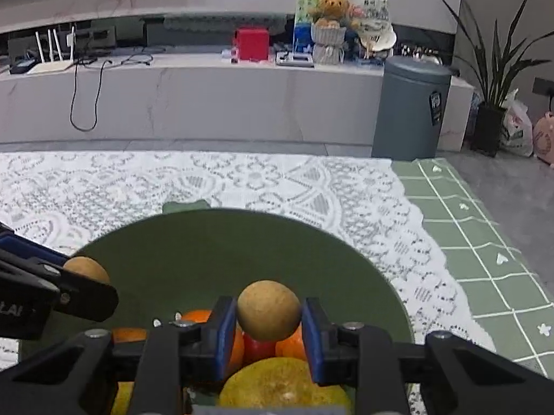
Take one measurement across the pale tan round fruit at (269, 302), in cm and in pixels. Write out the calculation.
True size ≈ 2.2 cm
Edges: (269, 281), (269, 341)
Size in the image = 341 − 281 = 60 px
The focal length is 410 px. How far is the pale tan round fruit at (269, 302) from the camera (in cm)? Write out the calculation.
Depth = focal length × true size ÷ size in the image = 410 × 2.2 ÷ 60 = 15.0 cm
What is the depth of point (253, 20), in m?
1.63
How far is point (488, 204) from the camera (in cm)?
130.9
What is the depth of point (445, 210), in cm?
44.3
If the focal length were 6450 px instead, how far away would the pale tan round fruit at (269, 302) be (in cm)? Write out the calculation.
Depth = focal length × true size ÷ size in the image = 6450 × 2.2 ÷ 60 = 236.5 cm
